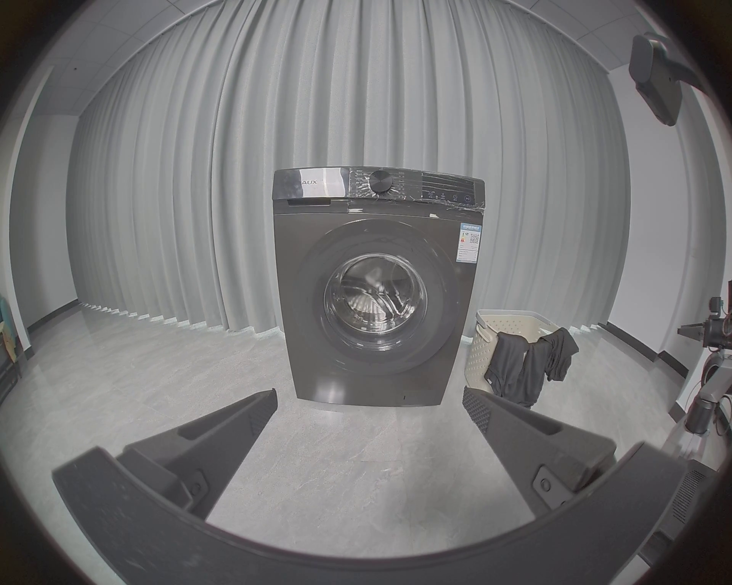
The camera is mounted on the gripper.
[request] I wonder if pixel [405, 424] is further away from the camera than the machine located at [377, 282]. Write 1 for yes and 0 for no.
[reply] 1
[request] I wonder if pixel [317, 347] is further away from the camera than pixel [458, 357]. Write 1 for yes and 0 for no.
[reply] 0
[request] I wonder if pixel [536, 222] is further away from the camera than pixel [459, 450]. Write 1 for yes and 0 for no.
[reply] 1
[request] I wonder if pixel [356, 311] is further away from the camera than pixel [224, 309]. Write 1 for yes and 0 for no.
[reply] 0
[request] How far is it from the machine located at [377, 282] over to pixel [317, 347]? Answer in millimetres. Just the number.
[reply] 275
